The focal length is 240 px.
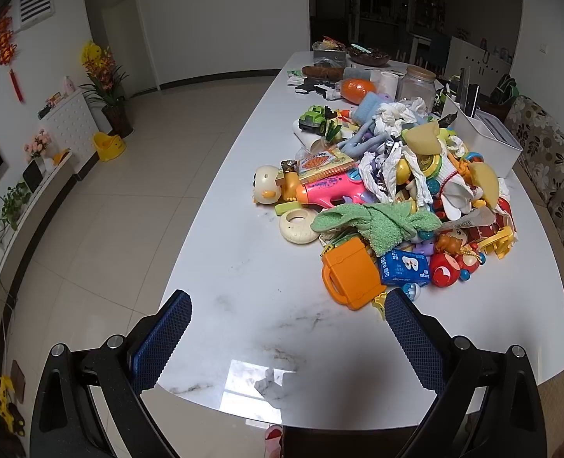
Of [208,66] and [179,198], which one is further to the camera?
[208,66]

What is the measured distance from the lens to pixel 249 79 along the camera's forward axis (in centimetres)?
287.9

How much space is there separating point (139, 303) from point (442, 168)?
1.355m

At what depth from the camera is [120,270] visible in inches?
46.90

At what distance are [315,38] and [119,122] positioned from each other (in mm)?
2733

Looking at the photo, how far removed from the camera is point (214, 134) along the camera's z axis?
77.63 inches

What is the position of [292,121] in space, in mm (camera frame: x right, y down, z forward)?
(26, -277, 574)

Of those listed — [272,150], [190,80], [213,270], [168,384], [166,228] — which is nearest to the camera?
[168,384]

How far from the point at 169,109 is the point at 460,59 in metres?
4.049

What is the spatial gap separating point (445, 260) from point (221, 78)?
3.758m

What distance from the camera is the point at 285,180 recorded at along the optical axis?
1.220 feet

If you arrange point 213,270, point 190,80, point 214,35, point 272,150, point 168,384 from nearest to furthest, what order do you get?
1. point 168,384
2. point 213,270
3. point 272,150
4. point 214,35
5. point 190,80

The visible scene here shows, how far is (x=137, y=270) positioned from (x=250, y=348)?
1.226 metres

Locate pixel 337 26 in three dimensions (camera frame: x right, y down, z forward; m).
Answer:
(0.728, -2.764, 2.324)

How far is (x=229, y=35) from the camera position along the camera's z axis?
239.1 centimetres

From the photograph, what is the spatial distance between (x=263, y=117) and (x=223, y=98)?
239.1 centimetres

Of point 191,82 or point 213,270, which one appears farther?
point 191,82

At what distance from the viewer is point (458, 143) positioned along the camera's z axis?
1.125ft

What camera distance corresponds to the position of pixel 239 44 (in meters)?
2.519

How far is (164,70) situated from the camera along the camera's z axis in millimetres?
2787

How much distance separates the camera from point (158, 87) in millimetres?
3026

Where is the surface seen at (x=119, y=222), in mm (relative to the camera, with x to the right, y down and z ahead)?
(-1170, -46, 1426)

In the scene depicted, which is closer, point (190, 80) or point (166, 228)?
point (166, 228)
